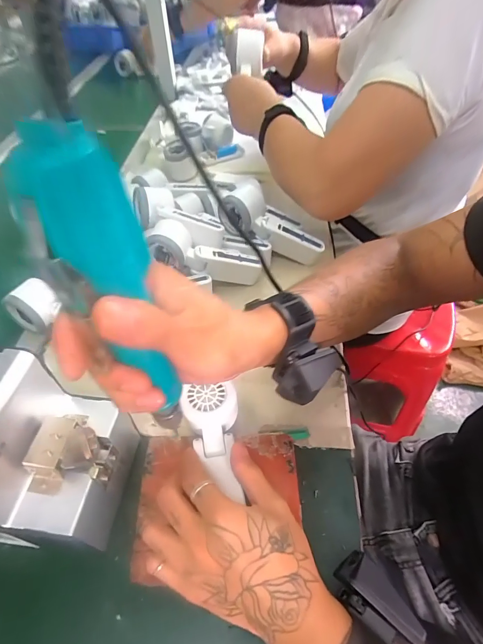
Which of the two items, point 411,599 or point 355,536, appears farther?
point 411,599

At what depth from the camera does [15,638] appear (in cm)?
24.1

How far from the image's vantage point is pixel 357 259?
361 mm

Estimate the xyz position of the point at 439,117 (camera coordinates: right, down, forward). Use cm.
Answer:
(23.9, -23.2, 47.2)

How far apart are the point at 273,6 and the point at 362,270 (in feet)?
5.811

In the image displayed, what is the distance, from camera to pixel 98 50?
1.576 m

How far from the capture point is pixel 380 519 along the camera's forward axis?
394 mm

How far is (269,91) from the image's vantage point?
659 millimetres

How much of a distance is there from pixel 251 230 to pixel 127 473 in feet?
1.287

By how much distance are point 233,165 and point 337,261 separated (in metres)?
0.541

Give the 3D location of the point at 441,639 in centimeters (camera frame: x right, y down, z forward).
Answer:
(21.4, 33.9, 30.0)

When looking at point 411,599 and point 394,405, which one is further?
point 394,405

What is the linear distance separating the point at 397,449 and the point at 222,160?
68.6 centimetres

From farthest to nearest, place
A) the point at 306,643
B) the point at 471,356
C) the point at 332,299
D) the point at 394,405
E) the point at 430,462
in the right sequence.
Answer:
1. the point at 471,356
2. the point at 394,405
3. the point at 430,462
4. the point at 332,299
5. the point at 306,643

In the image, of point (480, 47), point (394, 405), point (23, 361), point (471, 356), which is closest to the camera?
point (23, 361)

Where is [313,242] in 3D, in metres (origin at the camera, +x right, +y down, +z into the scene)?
(0.110, -0.106, 0.549)

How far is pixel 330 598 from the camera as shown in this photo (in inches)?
7.95

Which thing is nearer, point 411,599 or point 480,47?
point 411,599

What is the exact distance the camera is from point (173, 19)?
1286mm

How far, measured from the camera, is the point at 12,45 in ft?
4.794

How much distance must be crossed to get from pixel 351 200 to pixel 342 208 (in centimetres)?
1.5

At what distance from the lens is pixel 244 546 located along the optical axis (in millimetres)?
206

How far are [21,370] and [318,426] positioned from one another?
0.970 ft
